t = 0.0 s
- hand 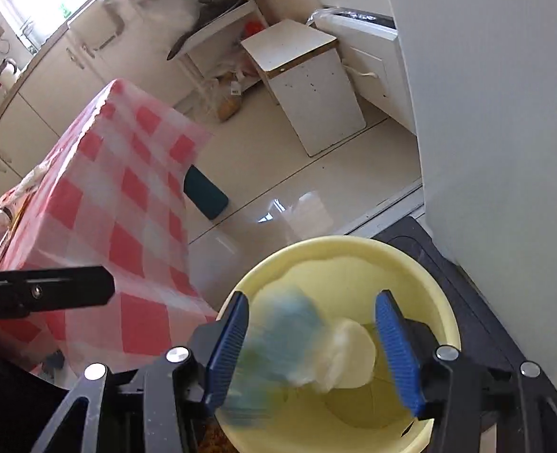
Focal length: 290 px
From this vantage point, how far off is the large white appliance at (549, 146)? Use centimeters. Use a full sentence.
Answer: In this image, the depth of the large white appliance at (549, 146) is roughly 9.7 cm.
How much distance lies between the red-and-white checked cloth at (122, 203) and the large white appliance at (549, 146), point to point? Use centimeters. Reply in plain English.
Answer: Straight-line distance, the red-and-white checked cloth at (122, 203) to the large white appliance at (549, 146): 40.8 cm.
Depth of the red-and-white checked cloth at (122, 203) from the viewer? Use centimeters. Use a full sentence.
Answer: From the lens, the red-and-white checked cloth at (122, 203) is about 33.0 cm away.
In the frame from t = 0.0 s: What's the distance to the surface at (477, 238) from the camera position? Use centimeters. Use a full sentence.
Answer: The surface at (477, 238) appears at a camera distance of 22.9 cm.
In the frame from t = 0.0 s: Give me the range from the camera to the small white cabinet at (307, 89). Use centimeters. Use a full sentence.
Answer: The range from the camera to the small white cabinet at (307, 89) is 56.5 cm.
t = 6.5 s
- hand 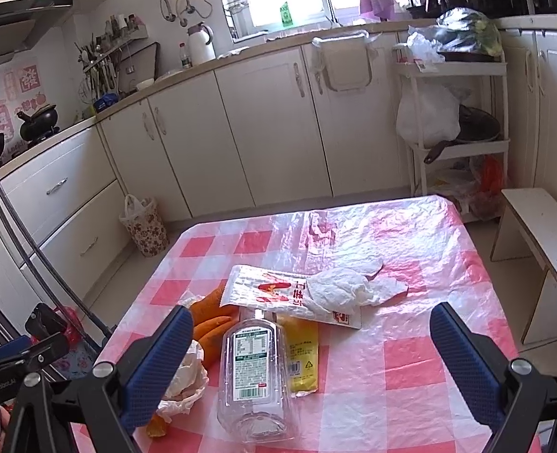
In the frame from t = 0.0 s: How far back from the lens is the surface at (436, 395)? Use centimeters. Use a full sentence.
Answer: The distance between the lens and the surface at (436, 395) is 5.6 cm.
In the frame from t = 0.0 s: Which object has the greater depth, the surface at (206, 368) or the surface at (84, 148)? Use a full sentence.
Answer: Of the surface at (206, 368) and the surface at (84, 148), the camera is farther from the surface at (84, 148).
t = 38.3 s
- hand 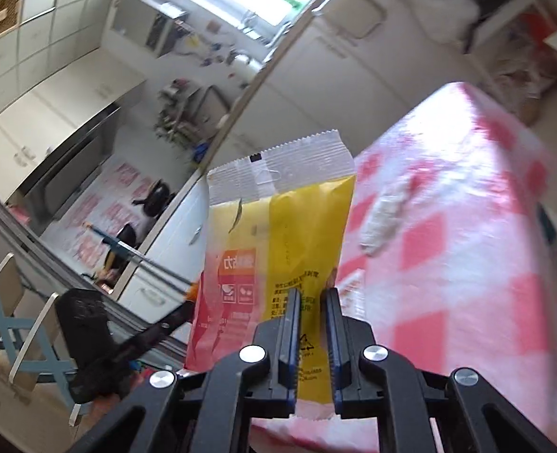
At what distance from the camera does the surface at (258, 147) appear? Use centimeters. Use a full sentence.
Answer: The surface at (258, 147) has a depth from the camera of 149.6 cm.
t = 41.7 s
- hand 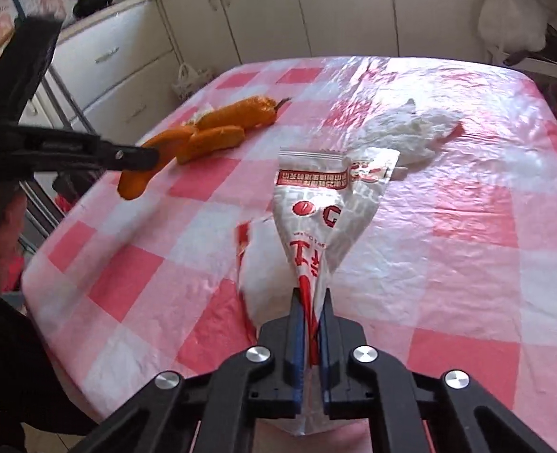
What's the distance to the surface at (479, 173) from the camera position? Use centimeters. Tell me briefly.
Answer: The surface at (479, 173) sits 16.8 cm from the camera.
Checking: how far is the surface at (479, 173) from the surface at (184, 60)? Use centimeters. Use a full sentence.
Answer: A string stretched from the surface at (479, 173) to the surface at (184, 60) would measure 158.5 cm.
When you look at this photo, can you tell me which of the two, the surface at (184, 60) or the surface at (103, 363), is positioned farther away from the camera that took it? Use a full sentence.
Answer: Of the surface at (184, 60) and the surface at (103, 363), the one farther from the camera is the surface at (184, 60).
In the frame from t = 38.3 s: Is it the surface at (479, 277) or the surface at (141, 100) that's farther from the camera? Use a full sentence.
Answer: Seen from the camera, of the surface at (479, 277) and the surface at (141, 100) the further one is the surface at (141, 100).
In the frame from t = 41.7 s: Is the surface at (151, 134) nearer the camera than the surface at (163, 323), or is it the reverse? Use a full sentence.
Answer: Comparing how far the surface at (151, 134) and the surface at (163, 323) are from the camera, the nearer is the surface at (163, 323).
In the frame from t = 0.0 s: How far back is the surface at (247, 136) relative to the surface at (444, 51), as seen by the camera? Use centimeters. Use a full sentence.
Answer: The distance from the camera to the surface at (247, 136) exceeds that to the surface at (444, 51) by 74.7 cm.
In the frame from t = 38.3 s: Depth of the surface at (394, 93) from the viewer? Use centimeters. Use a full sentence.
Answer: The photo places the surface at (394, 93) at a depth of 104.4 cm.
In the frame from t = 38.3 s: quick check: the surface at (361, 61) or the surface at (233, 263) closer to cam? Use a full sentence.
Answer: Of the surface at (361, 61) and the surface at (233, 263), the camera is closer to the surface at (233, 263).
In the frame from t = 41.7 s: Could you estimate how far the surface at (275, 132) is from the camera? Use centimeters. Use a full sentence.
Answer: The photo places the surface at (275, 132) at a depth of 27.3 cm.
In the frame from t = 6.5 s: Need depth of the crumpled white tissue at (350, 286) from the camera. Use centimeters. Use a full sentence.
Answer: The crumpled white tissue at (350, 286) is at a depth of 30.3 cm.
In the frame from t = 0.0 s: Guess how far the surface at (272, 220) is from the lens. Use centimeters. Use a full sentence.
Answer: In camera coordinates, the surface at (272, 220) has a depth of 64.1 cm.
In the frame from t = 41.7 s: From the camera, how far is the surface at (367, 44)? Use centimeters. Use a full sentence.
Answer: Relative to the camera, the surface at (367, 44) sits at a depth of 93.3 cm.
